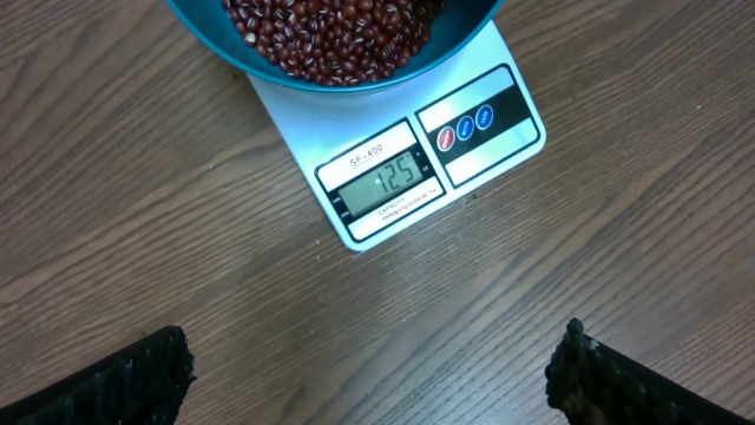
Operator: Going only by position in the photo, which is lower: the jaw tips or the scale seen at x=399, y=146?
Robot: the jaw tips
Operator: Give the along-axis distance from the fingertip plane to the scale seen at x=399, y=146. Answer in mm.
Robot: 165
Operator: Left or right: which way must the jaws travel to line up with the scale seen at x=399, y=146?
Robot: right
